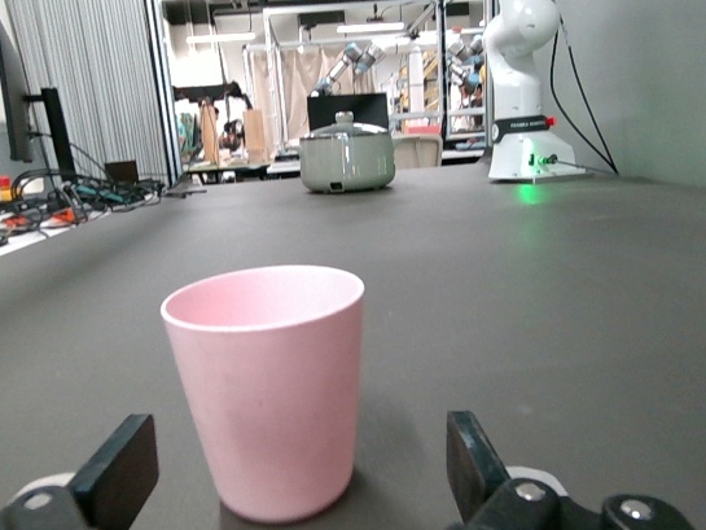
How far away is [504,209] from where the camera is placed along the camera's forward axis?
0.823 metres

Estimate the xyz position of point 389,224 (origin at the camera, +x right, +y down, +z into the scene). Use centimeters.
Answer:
(5.4, -6.0, 75.5)

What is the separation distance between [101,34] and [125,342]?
2990 millimetres

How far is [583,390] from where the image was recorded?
0.259 m

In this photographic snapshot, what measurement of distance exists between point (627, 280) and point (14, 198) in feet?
4.362

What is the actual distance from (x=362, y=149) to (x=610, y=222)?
0.668m

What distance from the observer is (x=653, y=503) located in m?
0.101

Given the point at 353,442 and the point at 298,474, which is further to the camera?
the point at 353,442

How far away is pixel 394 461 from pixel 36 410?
20.4cm

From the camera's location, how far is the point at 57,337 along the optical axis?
38.7 centimetres

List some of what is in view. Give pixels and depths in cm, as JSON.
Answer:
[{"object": "cup", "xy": [266, 388], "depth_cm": 16.4}]

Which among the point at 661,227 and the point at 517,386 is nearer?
the point at 517,386

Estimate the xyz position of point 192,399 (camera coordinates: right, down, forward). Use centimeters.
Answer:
(-5.9, 4.9, 18.1)

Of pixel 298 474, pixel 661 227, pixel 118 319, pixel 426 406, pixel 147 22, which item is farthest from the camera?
pixel 147 22

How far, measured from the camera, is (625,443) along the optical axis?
21.4 cm

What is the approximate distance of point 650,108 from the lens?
1032 mm

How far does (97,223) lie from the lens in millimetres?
1010

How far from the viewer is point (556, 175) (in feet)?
3.809
